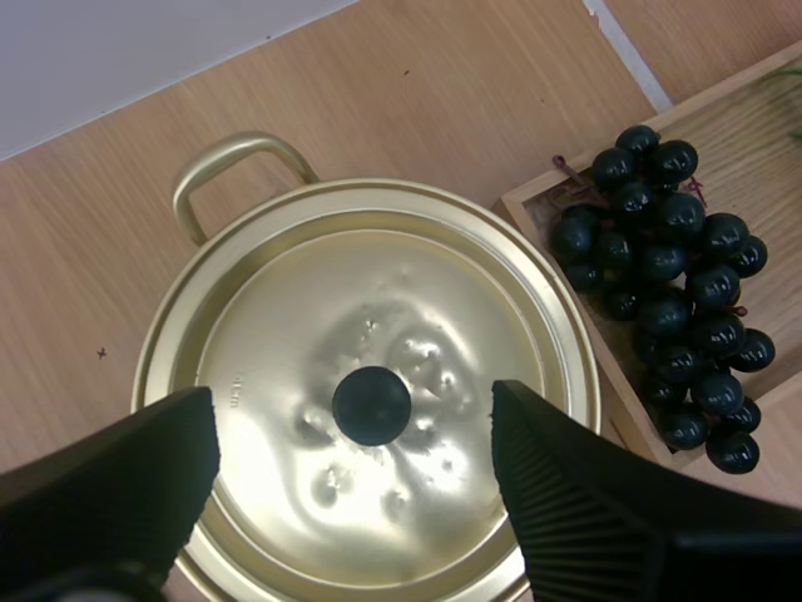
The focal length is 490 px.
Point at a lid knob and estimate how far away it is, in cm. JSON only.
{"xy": [371, 404], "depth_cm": 15.3}
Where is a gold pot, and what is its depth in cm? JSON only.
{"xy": [343, 276], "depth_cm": 18.8}
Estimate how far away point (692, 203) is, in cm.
20.8
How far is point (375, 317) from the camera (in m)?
0.183
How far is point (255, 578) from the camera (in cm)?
16.8
